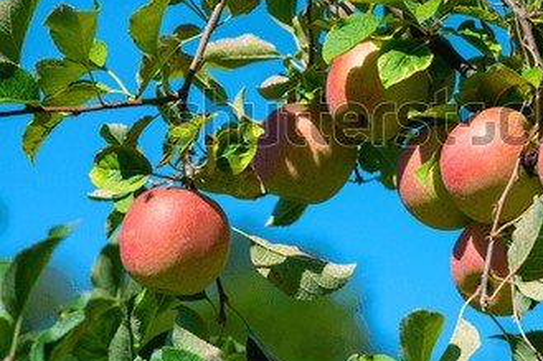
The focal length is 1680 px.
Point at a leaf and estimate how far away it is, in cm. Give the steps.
Position in the image: (297, 269)
Opposite edges: (251, 254), (342, 285)
Size in pixels = √((342 − 251)² + (285 − 254)²) = 96 px
Physical size ≈ 6.6 cm
Distance from the camera = focal length × physical size / size in pixels = 1680 × 6.6 / 96 = 115.5 cm
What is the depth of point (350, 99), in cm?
114.3
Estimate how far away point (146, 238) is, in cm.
110.9
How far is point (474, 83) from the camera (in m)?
1.11
